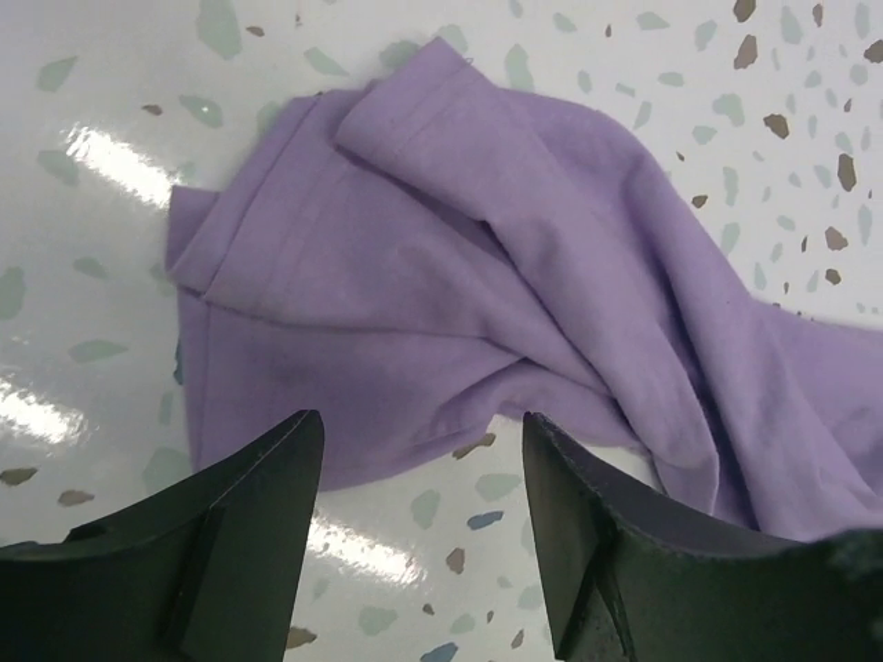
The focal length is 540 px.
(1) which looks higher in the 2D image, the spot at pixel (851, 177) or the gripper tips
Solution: the spot at pixel (851, 177)
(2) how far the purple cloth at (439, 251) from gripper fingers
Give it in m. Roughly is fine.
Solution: 0.07
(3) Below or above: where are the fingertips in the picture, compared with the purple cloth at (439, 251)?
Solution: below
